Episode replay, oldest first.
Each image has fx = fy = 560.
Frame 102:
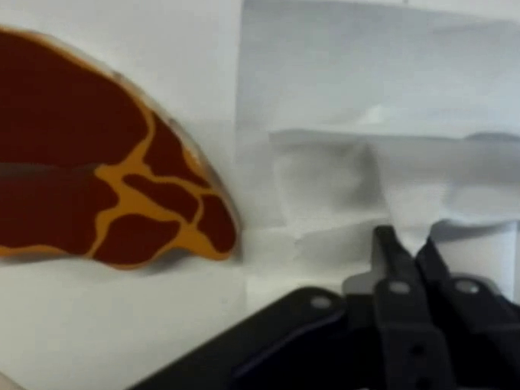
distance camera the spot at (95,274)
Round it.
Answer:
About 18 centimetres.
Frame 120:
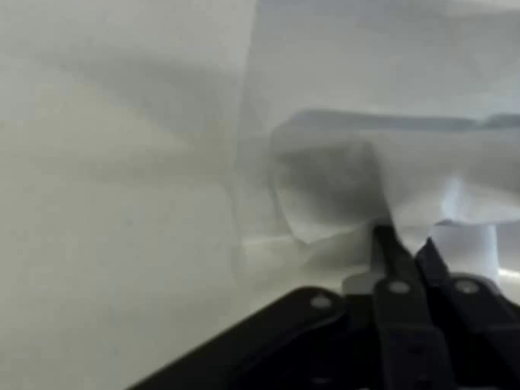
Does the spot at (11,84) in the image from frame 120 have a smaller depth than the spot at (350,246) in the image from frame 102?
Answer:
Yes.
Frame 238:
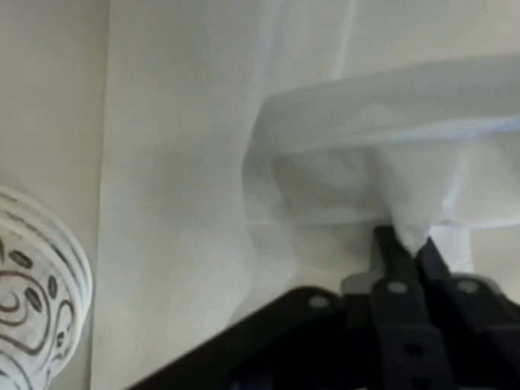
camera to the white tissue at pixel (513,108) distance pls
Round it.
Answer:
About 15 centimetres.
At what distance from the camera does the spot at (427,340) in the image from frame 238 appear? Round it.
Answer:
About 10 centimetres.
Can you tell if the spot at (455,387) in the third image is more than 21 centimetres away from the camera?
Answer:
No.
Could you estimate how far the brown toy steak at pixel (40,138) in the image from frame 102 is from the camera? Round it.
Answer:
About 16 centimetres.
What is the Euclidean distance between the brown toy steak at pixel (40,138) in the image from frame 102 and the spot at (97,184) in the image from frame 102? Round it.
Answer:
About 2 centimetres.
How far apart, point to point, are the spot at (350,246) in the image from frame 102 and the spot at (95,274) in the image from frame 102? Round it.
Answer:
About 8 centimetres.
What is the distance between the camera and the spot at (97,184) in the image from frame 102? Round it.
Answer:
About 16 centimetres.
